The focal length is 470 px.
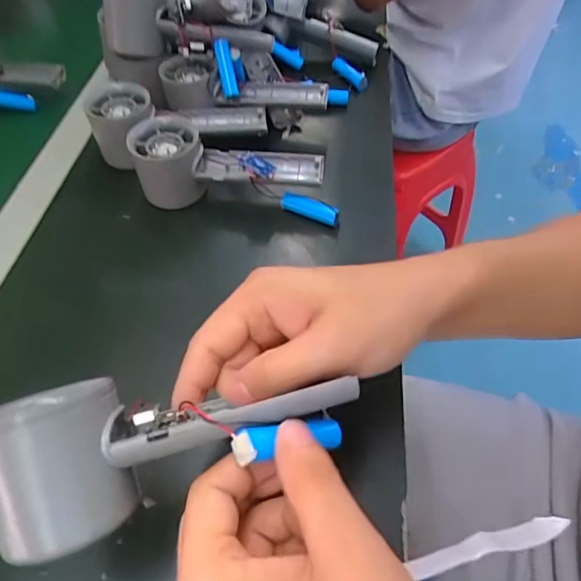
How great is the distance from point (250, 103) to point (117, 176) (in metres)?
0.140

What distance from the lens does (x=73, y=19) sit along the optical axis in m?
0.737

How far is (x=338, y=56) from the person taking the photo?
1.716ft

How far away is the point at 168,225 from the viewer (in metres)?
0.408

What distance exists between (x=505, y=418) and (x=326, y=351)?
391 mm

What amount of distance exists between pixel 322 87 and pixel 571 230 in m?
0.251

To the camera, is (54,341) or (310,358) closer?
(310,358)

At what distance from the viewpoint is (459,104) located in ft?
2.498

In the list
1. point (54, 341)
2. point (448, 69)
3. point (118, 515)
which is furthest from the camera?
point (448, 69)

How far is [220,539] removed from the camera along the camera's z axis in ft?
0.560

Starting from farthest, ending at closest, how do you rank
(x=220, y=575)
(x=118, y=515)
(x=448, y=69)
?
(x=448, y=69) → (x=118, y=515) → (x=220, y=575)

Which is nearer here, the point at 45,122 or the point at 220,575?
the point at 220,575

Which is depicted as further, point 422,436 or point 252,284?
point 422,436

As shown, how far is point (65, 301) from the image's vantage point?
1.158 feet

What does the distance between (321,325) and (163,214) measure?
0.243m

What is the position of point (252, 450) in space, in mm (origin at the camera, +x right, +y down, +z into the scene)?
(-15, 64, 190)

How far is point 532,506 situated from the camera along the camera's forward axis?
47.3 centimetres

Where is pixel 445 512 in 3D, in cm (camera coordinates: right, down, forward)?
(15.8, 22.6, 48.1)

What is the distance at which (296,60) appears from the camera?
0.528 metres

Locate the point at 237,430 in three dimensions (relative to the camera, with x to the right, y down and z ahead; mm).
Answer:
(-22, 59, 198)

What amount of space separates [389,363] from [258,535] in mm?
98

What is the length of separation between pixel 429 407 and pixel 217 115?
38.0cm

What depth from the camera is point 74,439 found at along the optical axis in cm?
18.3
